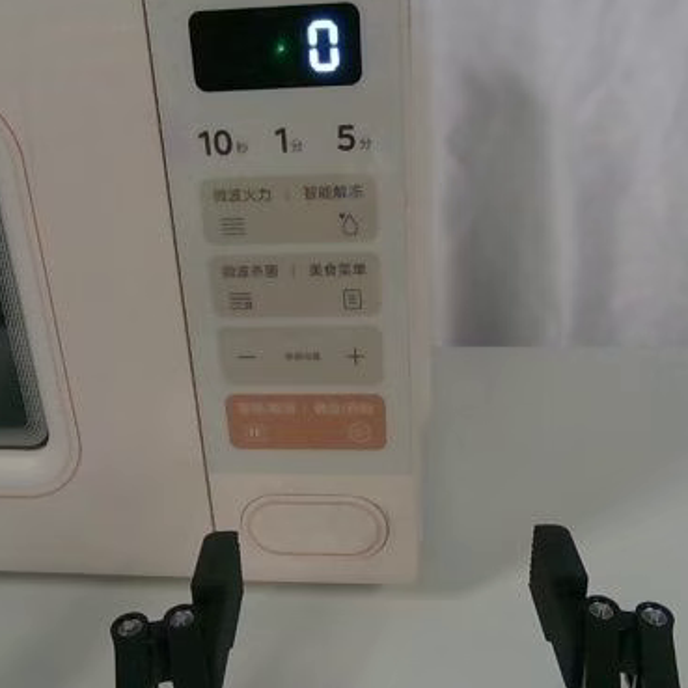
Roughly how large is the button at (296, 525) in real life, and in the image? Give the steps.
True span ≈ 5.7 cm
Opposite edges: (243, 525), (386, 525)
Apparent span = 386 - 243 = 143 px
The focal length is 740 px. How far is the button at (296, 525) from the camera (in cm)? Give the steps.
Distance from the camera = focal length × true span / apparent span = 740 × 5.7 / 143 = 29.5 cm
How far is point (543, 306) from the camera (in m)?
0.600
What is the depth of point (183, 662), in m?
0.141
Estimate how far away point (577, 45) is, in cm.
53.3
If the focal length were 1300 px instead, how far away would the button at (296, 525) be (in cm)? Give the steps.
Distance from the camera = focal length × true span / apparent span = 1300 × 5.7 / 143 = 51.8 cm
